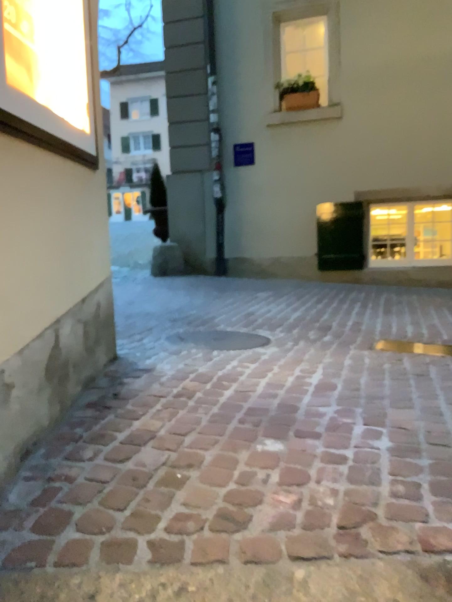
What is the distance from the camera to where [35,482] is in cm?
148

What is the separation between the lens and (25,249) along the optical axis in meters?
1.65

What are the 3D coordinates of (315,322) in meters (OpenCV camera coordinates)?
(0.70, 0.22, 3.93)

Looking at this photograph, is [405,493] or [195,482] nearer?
[405,493]

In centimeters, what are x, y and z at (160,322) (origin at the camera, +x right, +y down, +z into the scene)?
(-48, 21, 377)

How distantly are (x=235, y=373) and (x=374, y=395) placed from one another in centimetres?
68

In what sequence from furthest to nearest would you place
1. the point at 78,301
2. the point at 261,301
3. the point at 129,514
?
1. the point at 261,301
2. the point at 78,301
3. the point at 129,514

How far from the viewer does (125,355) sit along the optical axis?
2.80 metres

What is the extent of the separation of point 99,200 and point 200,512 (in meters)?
1.66

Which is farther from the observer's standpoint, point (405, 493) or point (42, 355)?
point (42, 355)

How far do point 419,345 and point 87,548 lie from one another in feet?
8.13

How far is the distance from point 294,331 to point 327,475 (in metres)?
2.12

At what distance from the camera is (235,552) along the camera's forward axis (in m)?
1.17

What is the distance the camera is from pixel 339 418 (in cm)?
190

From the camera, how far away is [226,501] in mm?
1371

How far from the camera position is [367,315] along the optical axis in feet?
13.9

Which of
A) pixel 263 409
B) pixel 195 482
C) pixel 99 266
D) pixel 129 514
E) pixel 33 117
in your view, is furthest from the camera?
pixel 99 266

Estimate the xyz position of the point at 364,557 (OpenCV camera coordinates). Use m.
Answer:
(0.32, 0.59, 1.14)

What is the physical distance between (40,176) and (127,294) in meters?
3.13

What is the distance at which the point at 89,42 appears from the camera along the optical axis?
7.73 ft

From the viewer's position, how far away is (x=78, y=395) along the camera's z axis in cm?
212

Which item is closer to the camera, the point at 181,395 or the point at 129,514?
the point at 129,514

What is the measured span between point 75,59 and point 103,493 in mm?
1841
